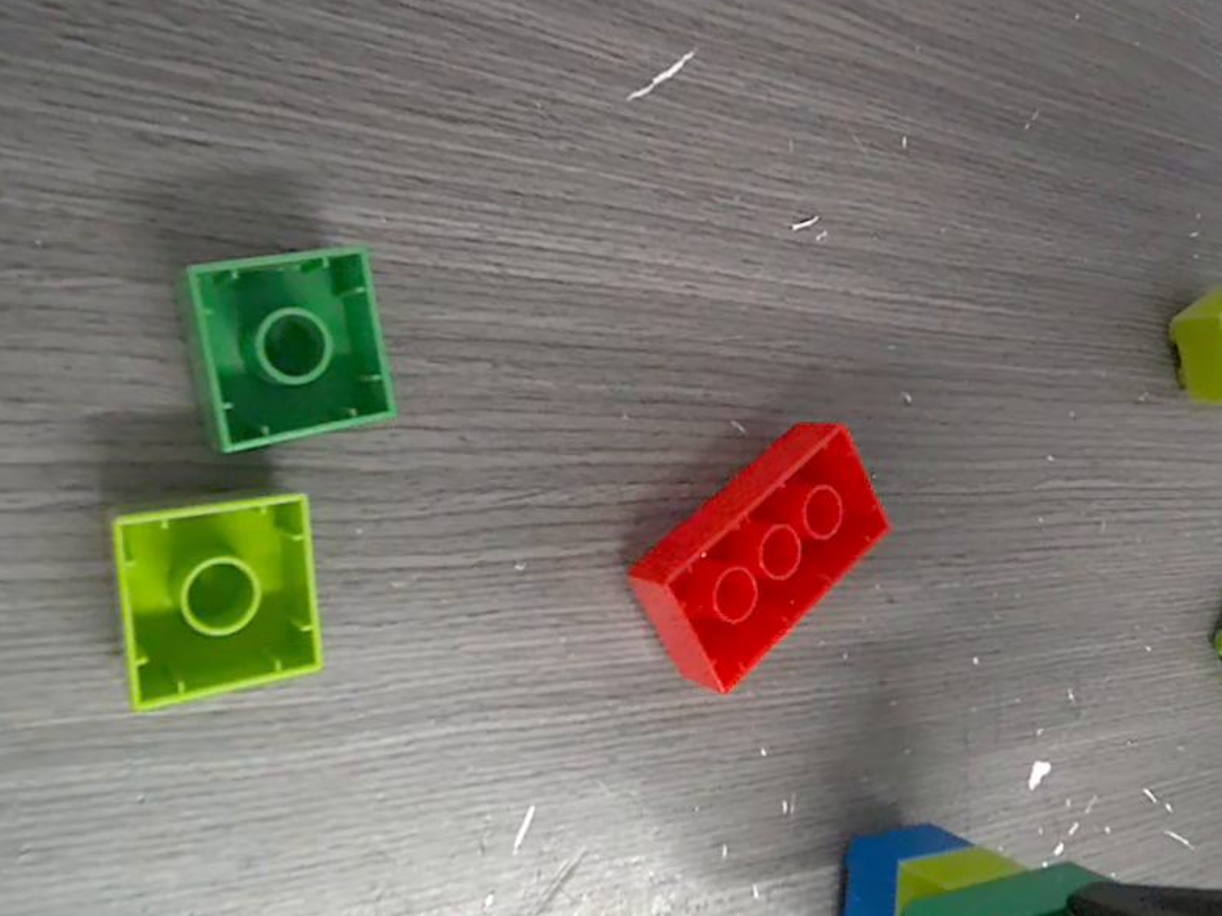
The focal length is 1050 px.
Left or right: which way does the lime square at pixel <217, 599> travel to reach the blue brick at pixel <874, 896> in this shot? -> right
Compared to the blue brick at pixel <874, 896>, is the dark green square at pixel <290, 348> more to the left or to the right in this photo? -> left
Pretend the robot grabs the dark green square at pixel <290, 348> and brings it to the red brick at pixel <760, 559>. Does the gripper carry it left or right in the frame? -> right
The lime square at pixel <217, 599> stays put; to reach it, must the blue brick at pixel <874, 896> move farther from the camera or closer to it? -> closer
